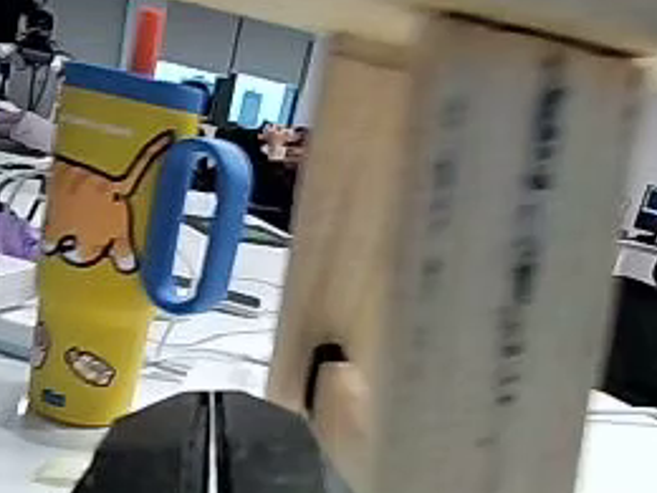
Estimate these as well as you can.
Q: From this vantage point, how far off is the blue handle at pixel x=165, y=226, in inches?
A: 16.7
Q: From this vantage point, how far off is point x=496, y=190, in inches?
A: 5.0
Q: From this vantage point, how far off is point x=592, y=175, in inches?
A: 5.1
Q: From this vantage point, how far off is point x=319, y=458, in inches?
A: 3.0
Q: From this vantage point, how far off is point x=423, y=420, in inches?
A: 4.9
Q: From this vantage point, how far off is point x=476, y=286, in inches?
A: 5.0
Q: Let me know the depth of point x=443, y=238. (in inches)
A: 4.9
